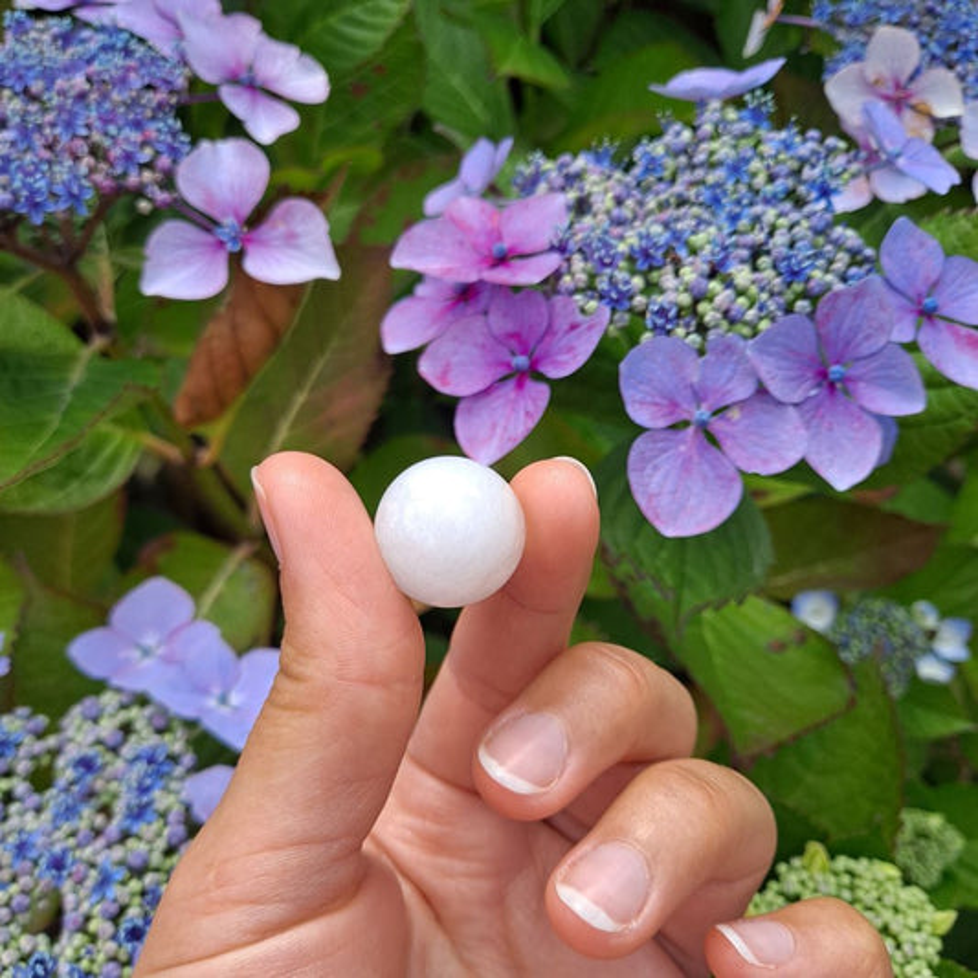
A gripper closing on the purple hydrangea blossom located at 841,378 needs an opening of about 0.035 metres.
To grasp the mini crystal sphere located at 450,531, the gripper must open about 0.022 metres.
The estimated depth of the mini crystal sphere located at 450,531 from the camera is 0.238 metres.
